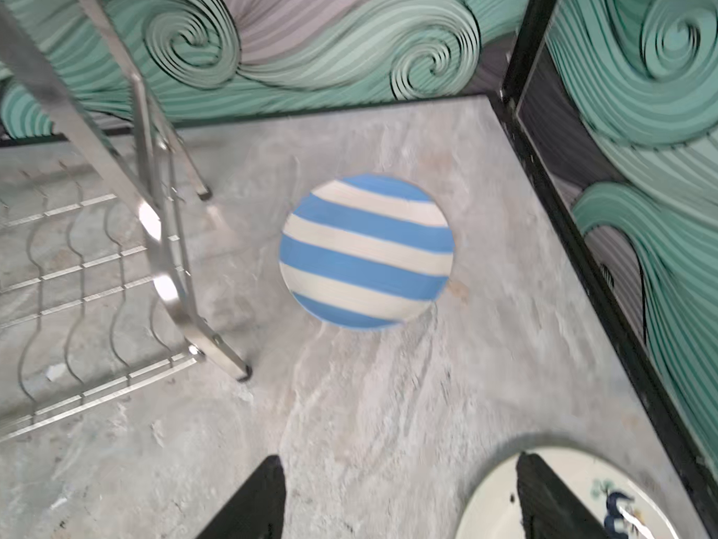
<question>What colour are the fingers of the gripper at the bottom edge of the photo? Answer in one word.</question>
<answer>Black</answer>
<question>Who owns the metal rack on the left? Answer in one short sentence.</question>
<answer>The photo can't show who owns the rack.</answer>
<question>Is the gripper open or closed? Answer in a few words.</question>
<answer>It is open.</answer>
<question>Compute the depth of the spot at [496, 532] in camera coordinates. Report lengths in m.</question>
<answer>0.282 m</answer>
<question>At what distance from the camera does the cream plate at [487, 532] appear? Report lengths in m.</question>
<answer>0.283 m</answer>
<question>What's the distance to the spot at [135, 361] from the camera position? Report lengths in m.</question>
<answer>0.372 m</answer>
